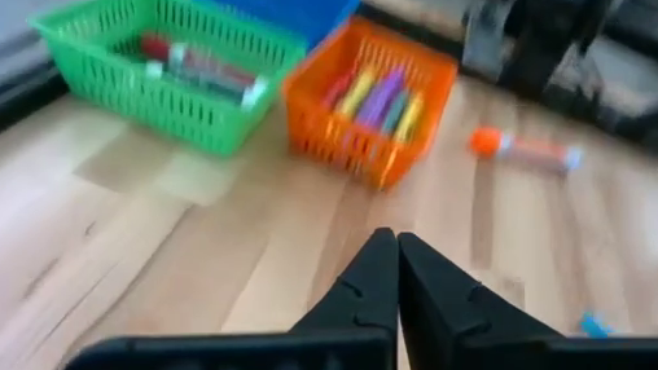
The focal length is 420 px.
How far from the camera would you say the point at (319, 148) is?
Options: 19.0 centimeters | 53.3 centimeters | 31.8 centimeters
31.8 centimeters
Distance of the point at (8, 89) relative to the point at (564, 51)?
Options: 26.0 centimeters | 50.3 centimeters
50.3 centimeters
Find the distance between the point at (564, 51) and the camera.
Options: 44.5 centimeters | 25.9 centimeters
44.5 centimeters
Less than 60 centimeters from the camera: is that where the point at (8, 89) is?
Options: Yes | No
Yes
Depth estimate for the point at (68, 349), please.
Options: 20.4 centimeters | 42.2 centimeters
20.4 centimeters
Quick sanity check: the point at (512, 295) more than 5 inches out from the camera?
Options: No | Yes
Yes
